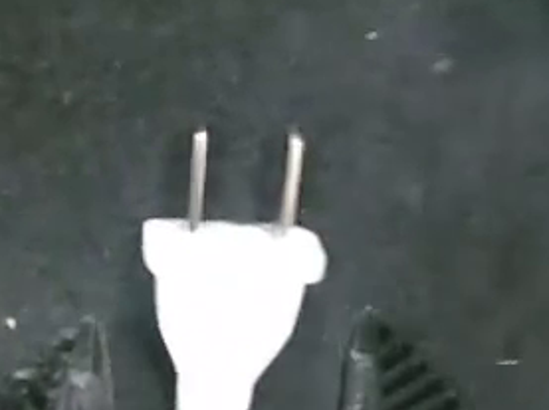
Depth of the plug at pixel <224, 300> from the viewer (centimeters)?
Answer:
roughly 11.7 centimeters
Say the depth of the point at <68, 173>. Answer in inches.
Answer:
roughly 4.6 inches
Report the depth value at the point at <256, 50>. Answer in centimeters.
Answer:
roughly 11.6 centimeters
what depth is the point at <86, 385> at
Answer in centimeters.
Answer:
roughly 11.1 centimeters
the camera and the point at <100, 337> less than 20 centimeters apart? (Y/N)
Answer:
Y
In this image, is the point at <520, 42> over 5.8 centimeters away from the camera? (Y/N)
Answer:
Y
